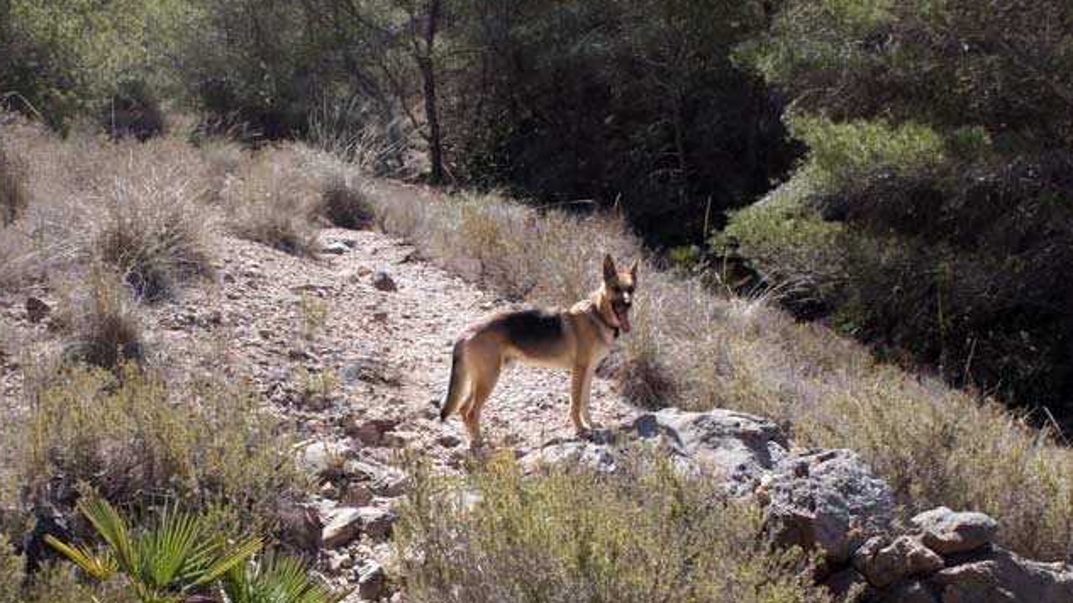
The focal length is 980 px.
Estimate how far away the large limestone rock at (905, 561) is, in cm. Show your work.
Endpoints: (857, 570), (933, 550)
Physical size ≈ 33.2 cm
Size in the image = √((933 − 857)² + (570 − 550)²) = 79 px
Distance = focal length × physical size / size in the image = 980 × 33.2 / 79 = 411.8 cm
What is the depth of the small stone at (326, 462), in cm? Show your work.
Endpoints: (299, 455), (353, 455)
Physical size ≈ 30.8 cm
Size in the image = 353 − 299 = 54 px
Distance = focal length × physical size / size in the image = 980 × 30.8 / 54 = 559.0 cm
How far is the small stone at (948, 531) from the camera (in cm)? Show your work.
Endpoints: (909, 526), (996, 538)
Physical size ≈ 36.7 cm
Size in the image = √((996 − 909)² + (538 − 526)²) = 88 px
Distance = focal length × physical size / size in the image = 980 × 36.7 / 88 = 408.7 cm
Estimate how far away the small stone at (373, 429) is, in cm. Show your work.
Endpoints: (343, 428), (395, 430)
Physical size ≈ 33.6 cm
Size in the image = √((395 − 343)² + (430 − 428)²) = 52 px
Distance = focal length × physical size / size in the image = 980 × 33.6 / 52 = 633.2 cm
